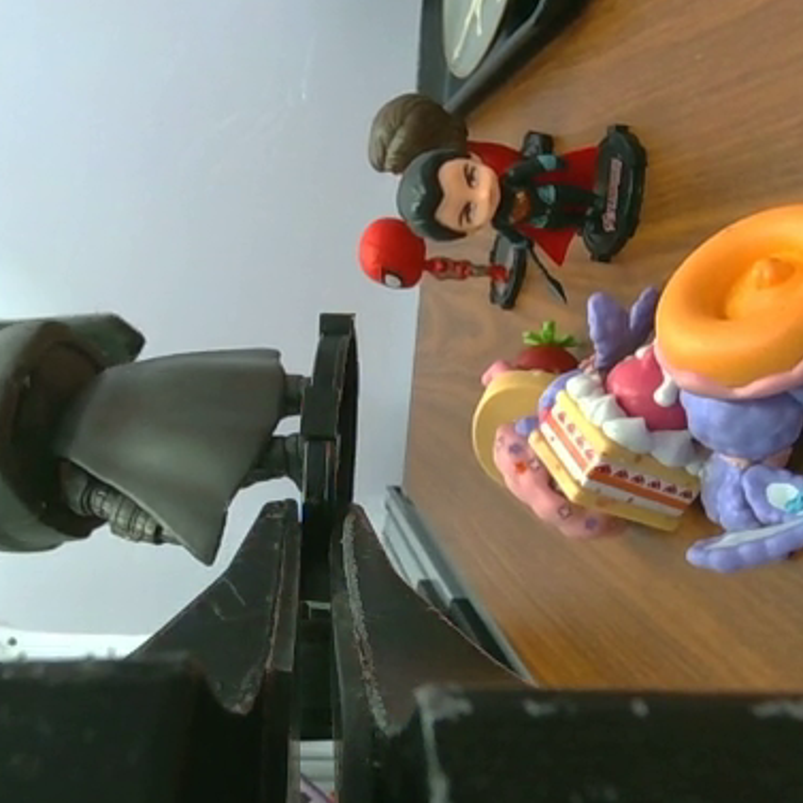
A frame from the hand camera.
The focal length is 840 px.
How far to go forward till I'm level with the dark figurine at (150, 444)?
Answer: 0.024 m
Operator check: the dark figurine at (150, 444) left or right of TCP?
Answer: left
